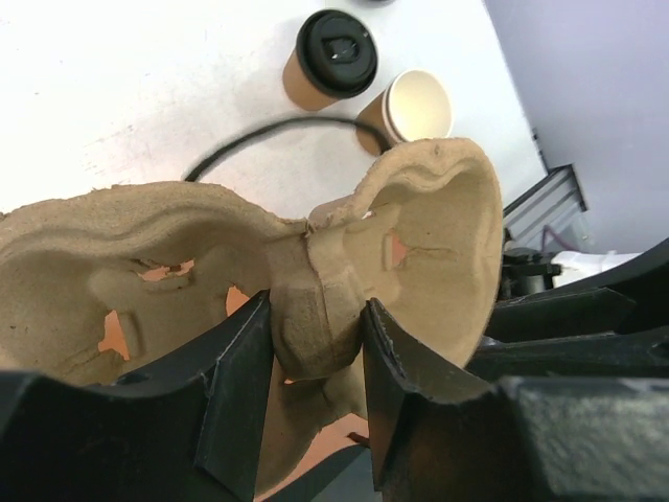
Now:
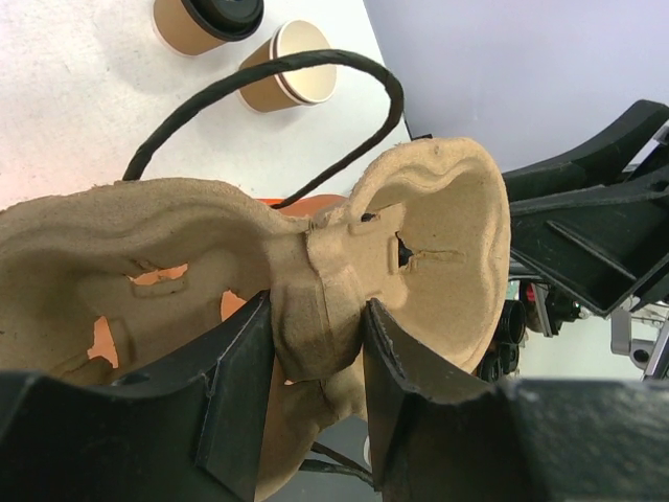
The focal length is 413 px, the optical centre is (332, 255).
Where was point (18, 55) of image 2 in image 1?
[177, 128]
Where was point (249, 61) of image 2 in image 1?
[364, 112]
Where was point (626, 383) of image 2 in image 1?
on the gripper
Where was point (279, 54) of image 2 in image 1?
[390, 104]
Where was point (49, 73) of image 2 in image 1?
[197, 139]
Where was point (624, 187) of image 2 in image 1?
out of view
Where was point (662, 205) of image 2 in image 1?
out of view
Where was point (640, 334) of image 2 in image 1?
out of view
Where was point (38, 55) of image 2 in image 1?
[190, 126]
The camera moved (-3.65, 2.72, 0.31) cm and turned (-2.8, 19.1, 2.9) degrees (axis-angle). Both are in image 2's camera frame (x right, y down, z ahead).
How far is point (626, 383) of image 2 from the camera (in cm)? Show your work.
Match in image 1: it moves with the camera, so can't triangulate
Depth by eye: about 3.3 cm
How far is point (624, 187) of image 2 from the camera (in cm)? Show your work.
Match in image 1: out of view, so can't triangulate
Depth by eye: about 19.3 cm
